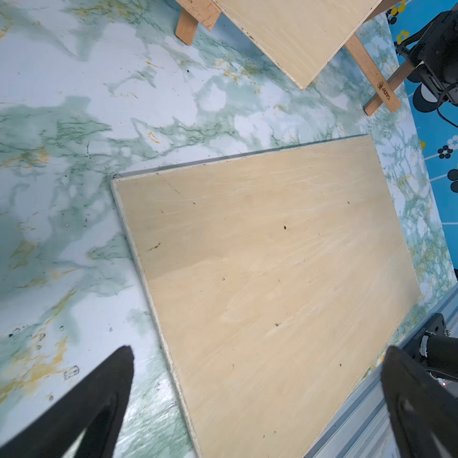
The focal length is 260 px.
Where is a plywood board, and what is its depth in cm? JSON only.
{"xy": [267, 242], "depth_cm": 29.1}
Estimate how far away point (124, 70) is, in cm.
23.5
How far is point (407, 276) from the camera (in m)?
0.473
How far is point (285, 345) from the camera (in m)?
0.279
